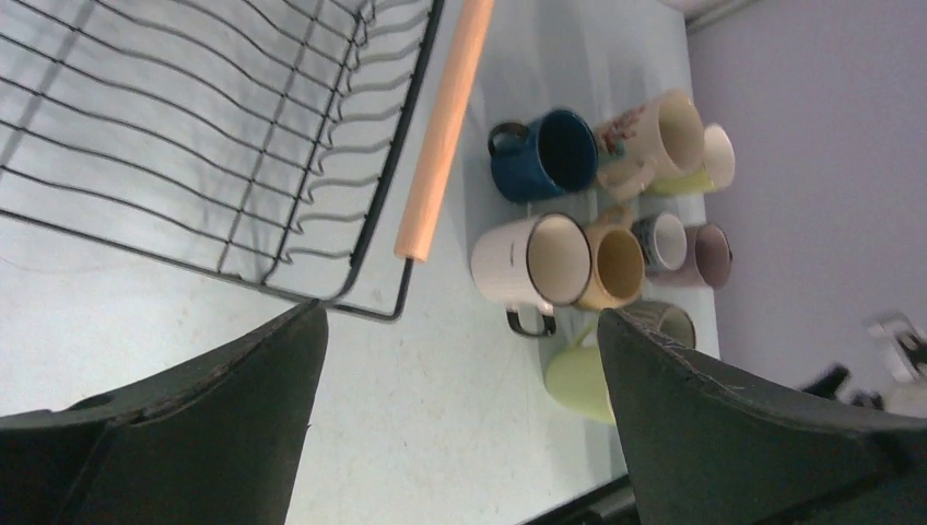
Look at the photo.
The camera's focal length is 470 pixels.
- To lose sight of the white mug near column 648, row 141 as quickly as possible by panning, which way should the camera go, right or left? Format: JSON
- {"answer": "left"}
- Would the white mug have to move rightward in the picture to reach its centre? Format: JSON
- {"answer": "no"}
